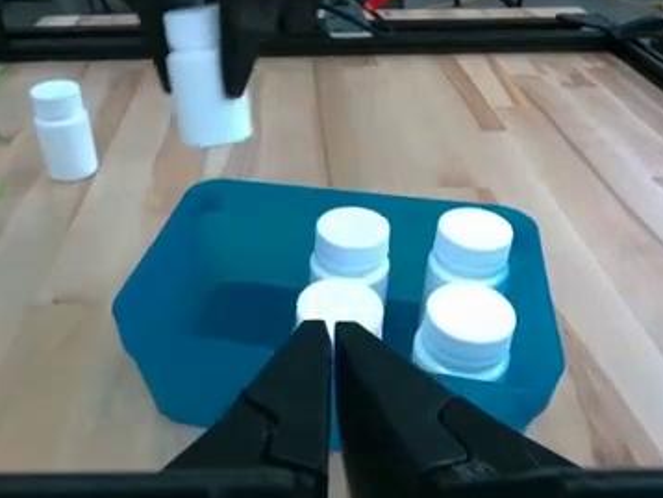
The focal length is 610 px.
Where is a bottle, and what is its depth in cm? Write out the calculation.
Pixel: (467, 324)
Edge pixels: (423, 321), (512, 338)
Apparent size = sqrt((512 - 423)^2 + (338 - 321)^2) = 91 px
Real size: about 3.3 cm
Distance = focal length * real size / apparent size = 610 * 3.3 / 91 = 22.1 cm
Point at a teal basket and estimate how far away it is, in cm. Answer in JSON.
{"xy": [204, 308], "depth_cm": 35.0}
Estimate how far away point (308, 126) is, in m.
0.55
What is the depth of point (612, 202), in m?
0.44
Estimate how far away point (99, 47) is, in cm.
69.8
